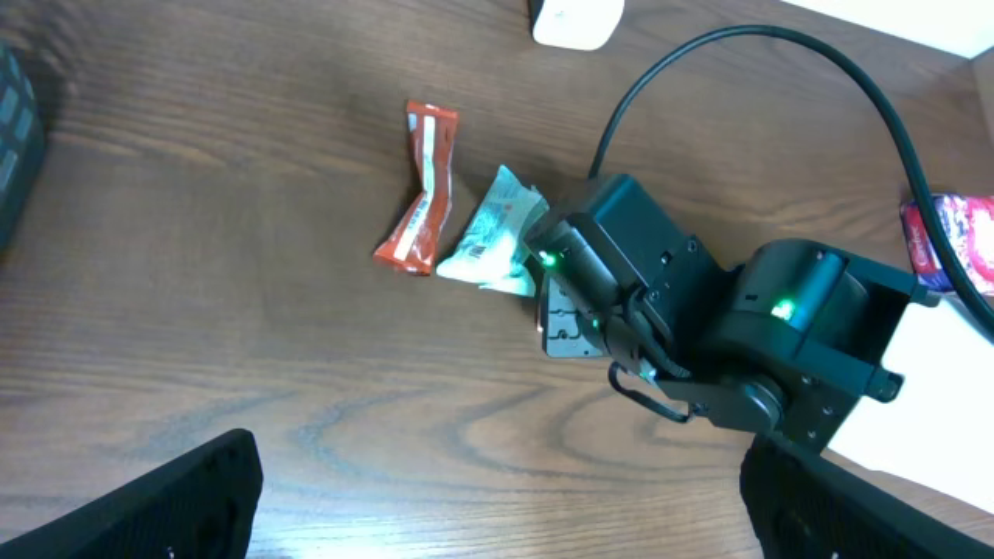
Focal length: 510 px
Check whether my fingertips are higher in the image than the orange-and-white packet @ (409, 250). no
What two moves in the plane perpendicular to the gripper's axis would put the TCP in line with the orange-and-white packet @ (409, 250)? left: 0.078 m, down: 0.092 m
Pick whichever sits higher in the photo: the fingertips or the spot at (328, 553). the fingertips
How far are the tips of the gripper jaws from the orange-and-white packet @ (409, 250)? 0.344 m
